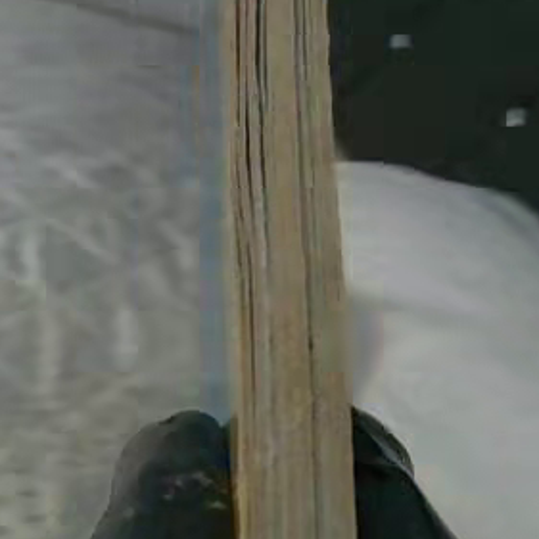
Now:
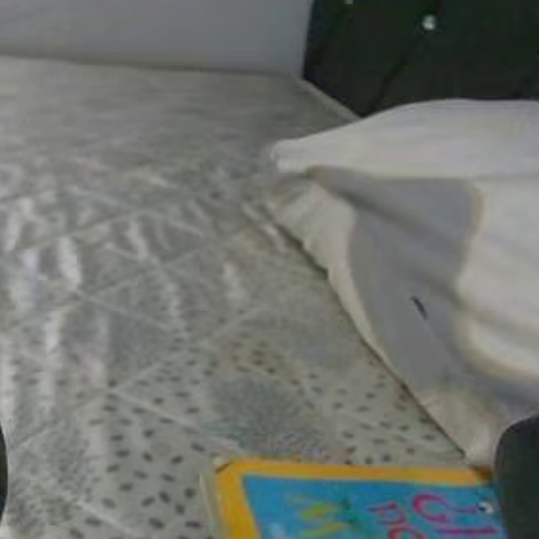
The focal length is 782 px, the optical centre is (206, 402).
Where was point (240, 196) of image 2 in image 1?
[161, 210]
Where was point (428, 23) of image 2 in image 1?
[399, 43]
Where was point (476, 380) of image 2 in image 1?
out of view
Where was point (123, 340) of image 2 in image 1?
out of view
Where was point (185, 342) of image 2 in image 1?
[49, 415]
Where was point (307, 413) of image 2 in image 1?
hidden
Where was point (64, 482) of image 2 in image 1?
out of view
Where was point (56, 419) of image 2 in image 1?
out of view
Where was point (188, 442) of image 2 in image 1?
out of view
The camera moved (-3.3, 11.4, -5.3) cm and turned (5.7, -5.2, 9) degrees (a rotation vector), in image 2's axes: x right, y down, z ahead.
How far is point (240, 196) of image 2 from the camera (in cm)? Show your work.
Same point in image 1: (161, 210)
Lens distortion: small
Without the rotation = (161, 210) rotated by (-5.7, 5.2, -9) degrees = (209, 295)
Parallax in y = 295 - 196 = 99 px
Pixels from centre = 295 - 402 = -107 px
Depth = (focal length * move down - pixels from centre * move ahead) / parallax = (782 * 11.4 - (-107) * (-5.3)) / 99 = (8914.8 - 567.1) / 99 = 8347.7 / 99 = 84.3 cm
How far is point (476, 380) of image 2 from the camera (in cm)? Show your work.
Same point in image 1: out of view, so can't triangulate
Estimated depth ≈ 44.4 cm
